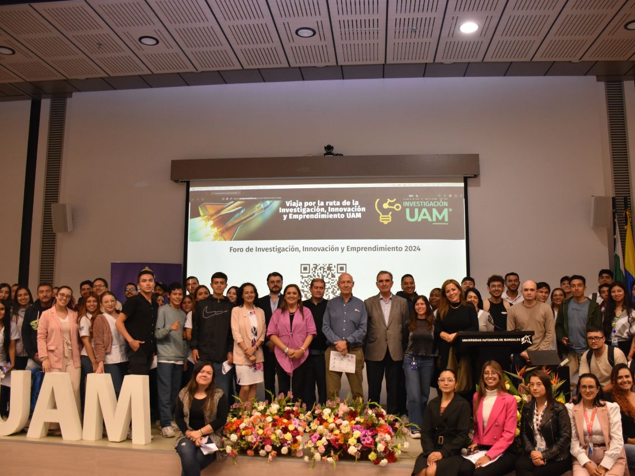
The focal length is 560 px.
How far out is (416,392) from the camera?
466 cm

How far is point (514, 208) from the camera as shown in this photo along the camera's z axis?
6.91 metres

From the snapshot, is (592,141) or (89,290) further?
(592,141)

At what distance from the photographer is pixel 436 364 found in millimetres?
4874

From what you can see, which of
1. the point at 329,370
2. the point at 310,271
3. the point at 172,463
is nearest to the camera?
the point at 172,463

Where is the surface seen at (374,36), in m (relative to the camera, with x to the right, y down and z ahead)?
(0.60, -2.14, 5.87)

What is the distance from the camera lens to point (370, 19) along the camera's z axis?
5575 millimetres

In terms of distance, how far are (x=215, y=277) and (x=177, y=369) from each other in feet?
2.85

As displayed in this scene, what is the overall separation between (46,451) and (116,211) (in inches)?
150

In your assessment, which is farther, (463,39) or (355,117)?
(355,117)

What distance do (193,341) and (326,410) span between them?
151cm

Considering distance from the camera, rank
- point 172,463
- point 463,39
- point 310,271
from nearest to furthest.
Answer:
point 172,463 → point 463,39 → point 310,271

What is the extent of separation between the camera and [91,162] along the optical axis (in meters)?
7.76

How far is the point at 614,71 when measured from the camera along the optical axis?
689cm

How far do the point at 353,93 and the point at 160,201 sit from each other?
295 centimetres

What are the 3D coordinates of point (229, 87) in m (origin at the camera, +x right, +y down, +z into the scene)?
(-1.20, -2.06, 7.61)

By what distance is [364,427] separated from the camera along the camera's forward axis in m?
3.99

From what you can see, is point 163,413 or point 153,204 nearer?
point 163,413

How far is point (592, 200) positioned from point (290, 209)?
377cm

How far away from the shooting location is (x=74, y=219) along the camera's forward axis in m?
7.69

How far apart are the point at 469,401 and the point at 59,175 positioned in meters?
6.31

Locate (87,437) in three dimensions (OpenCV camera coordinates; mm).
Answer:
(-1830, 1588, 4480)

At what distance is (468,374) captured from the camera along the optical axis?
4.27m
